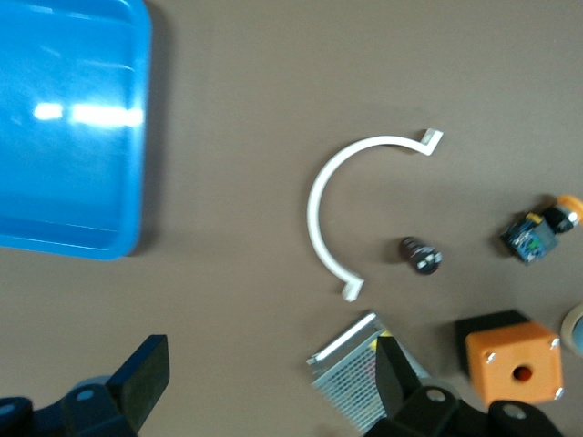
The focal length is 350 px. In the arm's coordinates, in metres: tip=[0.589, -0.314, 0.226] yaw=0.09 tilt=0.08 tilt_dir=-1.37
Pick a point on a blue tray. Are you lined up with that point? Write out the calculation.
Blue tray: at (76, 55)
Where the gripper would land: (283, 244)
Gap right in the picture ≈ -0.201 m
Gap up in the picture ≈ 0.201 m
Picture right, in the arm's axes = (cos(yaw), sin(yaw)) = (cos(0.09), sin(0.09)) = (0.996, 0.090)
Picture up, in the arm's axes = (-sin(yaw), cos(yaw)) = (-0.090, 0.996)
Move = gap right · picture right + gap up · picture up = -0.201 · (0.996, 0.090) + 0.201 · (-0.090, 0.996) = (-0.218, 0.182) m
New position = tip + move = (0.589, -0.314) + (-0.218, 0.182) = (0.371, -0.132) m
Distance to move = √((-0.218)² + 0.182²) = 0.284 m
Lined up (within 0.02 m)? 0.284 ≥ 0.02, so no
